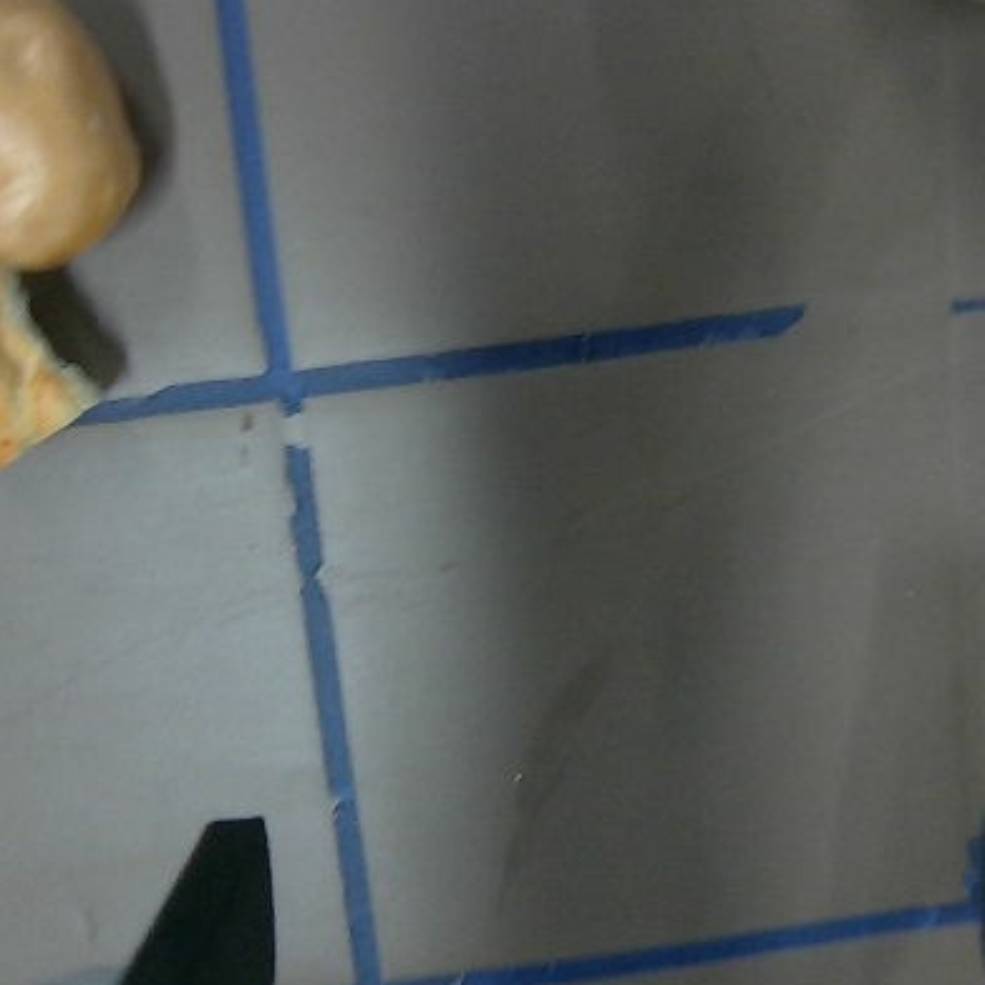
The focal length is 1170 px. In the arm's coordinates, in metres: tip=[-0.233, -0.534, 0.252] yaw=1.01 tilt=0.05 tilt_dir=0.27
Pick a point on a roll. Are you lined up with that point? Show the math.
Roll: at (6, 109)
Spot straight below the gripper: (541, 476)
Offset right in the picture: about -0.156 m
Offset up in the picture: about 0.125 m
Picture right, in the arm's axes = (cos(yaw), sin(yaw)) = (cos(1.01), sin(1.01)) = (0.532, 0.847)
Picture up, in the arm's axes = (-sin(yaw), cos(yaw)) = (-0.847, 0.532)
Move = offset right * picture right + offset up * picture up = -0.156 * (0.532, 0.847) + 0.125 * (-0.847, 0.532) = (-0.189, -0.066) m
New position = tip + move = (-0.233, -0.534) + (-0.189, -0.066) = (-0.422, -0.600) m
Distance to move = sqrt((-0.189)^2 + (-0.066)^2) = 0.200 m
Lined up (within 0.02 m)? 0.200 >= 0.02, so no
